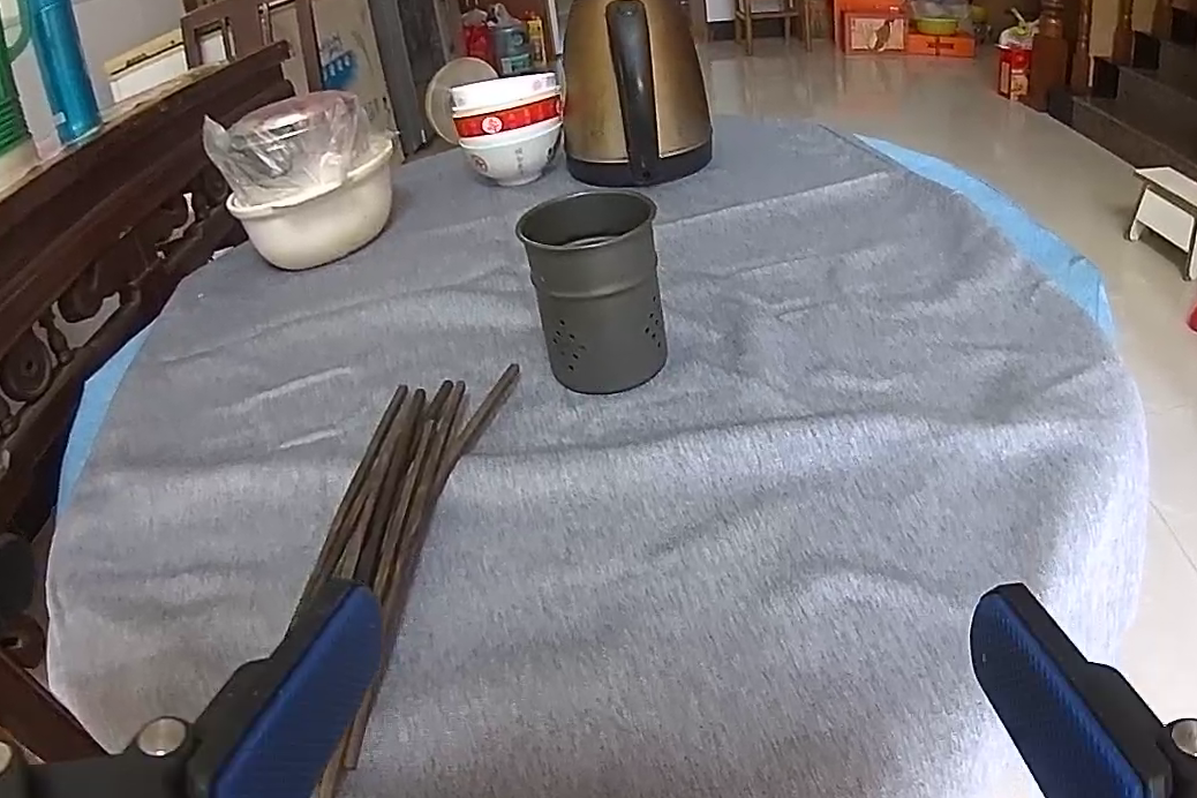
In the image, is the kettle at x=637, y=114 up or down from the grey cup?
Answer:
up
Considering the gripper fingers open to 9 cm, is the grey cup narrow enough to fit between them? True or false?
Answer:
true
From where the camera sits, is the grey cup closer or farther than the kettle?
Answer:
closer
